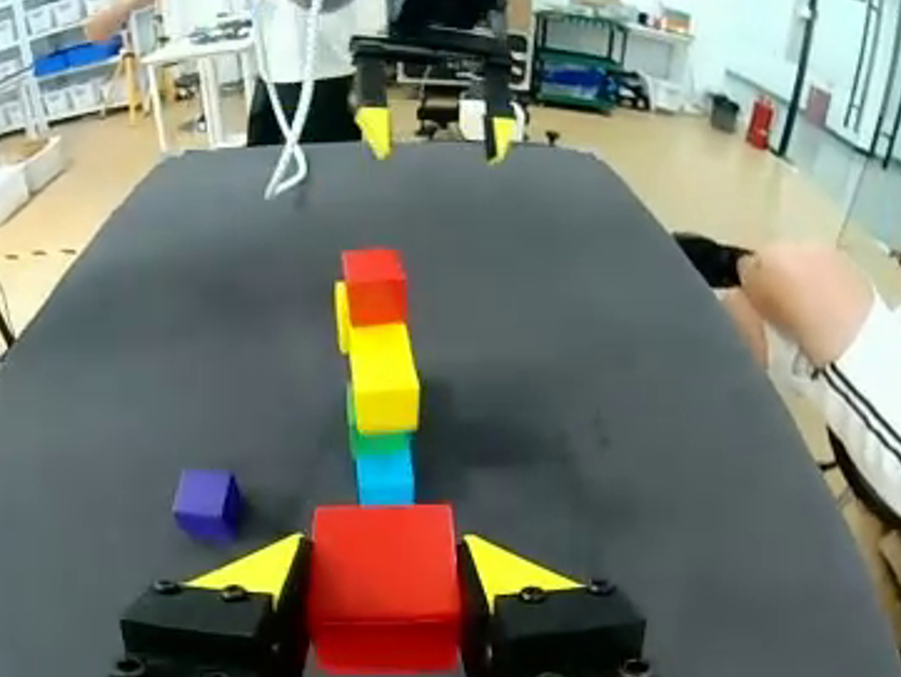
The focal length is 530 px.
breadth of the yellow cube at (383,375) (millimetres)	30
the yellow cube at (383,375) to the purple cube at (205,493) dist (millimetres)	118
the yellow cube at (383,375) span (millimetres)	56
